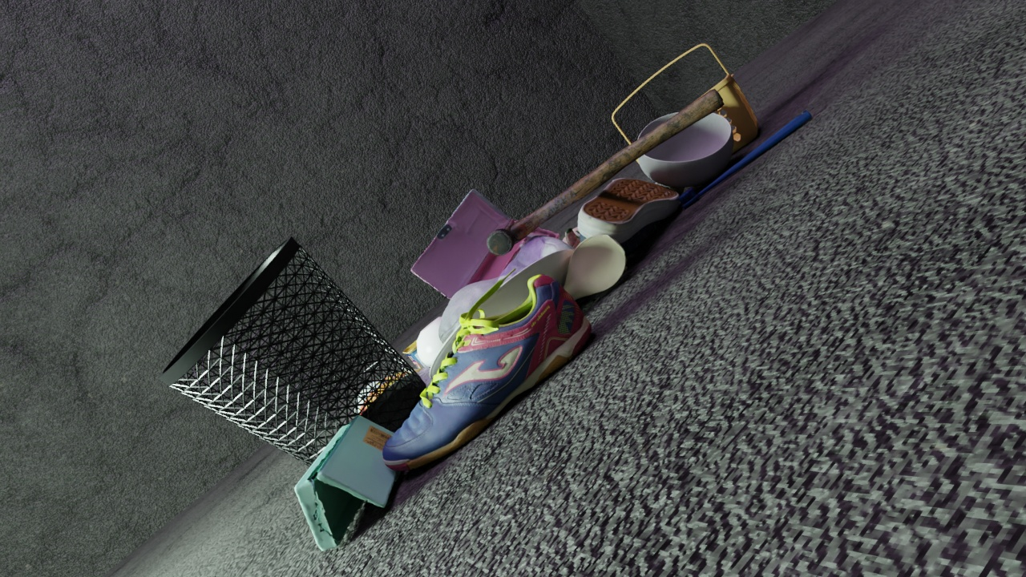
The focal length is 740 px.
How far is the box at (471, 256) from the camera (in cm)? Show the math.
Edges: (411, 270), (558, 235)
Physical size: about 23.8 cm
Apparent size = sqrt((558 - 411)^2 + (270 - 235)^2) = 151 px
Distance from the camera = focal length * physical size / apparent size = 740 * 23.8 / 151 = 116.6 cm
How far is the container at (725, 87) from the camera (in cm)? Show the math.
Edges: (627, 143), (729, 70)
Physical size: about 19.6 cm
Apparent size = sqrt((729 - 627)^2 + (143 - 70)^2) = 125 px
Distance from the camera = focal length * physical size / apparent size = 740 * 19.6 / 125 = 116.0 cm
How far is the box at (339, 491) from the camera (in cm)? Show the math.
Edges: (392, 431), (309, 528)
Physical size: about 12.5 cm
Apparent size = sqrt((392 - 309)^2 + (528 - 431)^2) = 128 px
Distance from the camera = focal length * physical size / apparent size = 740 * 12.5 / 128 = 72.3 cm
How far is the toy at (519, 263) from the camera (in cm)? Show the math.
Edges: (438, 331), (561, 239)
Physical size: about 20.5 cm
Apparent size = sqrt((561 - 438)^2 + (331 - 239)^2) = 154 px
Distance from the camera = focal length * physical size / apparent size = 740 * 20.5 / 154 = 98.5 cm
